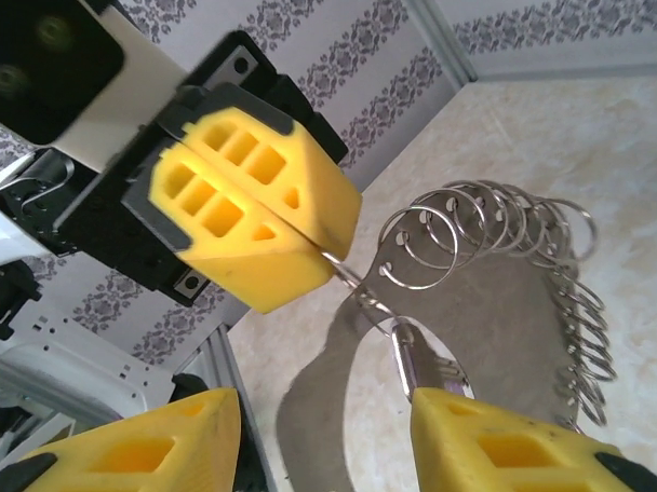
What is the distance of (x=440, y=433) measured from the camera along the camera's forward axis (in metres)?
0.072

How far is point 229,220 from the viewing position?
119 millimetres

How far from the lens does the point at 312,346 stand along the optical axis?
25.32 inches

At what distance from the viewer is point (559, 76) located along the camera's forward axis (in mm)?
693

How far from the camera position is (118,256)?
0.506 ft

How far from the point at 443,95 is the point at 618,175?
0.505m

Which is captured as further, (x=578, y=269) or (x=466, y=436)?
(x=578, y=269)

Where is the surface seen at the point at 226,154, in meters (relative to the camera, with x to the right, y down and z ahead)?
(-0.030, -0.027, 0.124)

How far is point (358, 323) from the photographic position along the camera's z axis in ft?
2.007

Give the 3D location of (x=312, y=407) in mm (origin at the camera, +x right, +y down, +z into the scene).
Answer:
(-21, 214, 560)

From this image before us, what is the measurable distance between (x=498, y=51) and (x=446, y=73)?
13.2 centimetres

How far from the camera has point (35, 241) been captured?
10.80 inches

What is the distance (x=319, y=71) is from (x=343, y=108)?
0.084 metres

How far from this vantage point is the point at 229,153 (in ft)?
0.409

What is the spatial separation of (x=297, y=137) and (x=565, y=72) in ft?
2.417

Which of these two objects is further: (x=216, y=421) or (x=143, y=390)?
(x=143, y=390)

